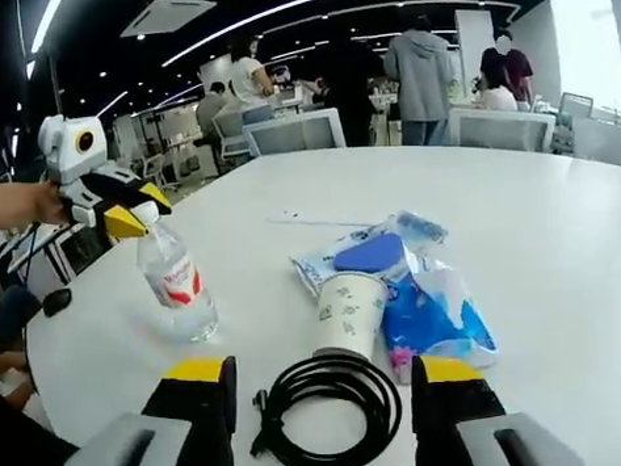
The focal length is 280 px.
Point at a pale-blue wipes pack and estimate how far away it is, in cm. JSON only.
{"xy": [432, 318], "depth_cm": 24.1}
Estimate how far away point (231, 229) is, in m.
0.598
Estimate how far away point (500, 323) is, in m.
0.253
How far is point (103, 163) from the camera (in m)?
0.257
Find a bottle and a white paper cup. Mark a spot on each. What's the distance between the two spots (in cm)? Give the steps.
Bottle: at (164, 261), depth ≈ 25.2 cm
White paper cup: at (353, 296), depth ≈ 25.5 cm
Offset across the image ≈ 19.1 cm
Depth offset = 25.5 − 25.2 = 0.3 cm
Total distance = √(offset across the image² + depth offset²) = √(19.1² + 0.3²) = 19.1 cm
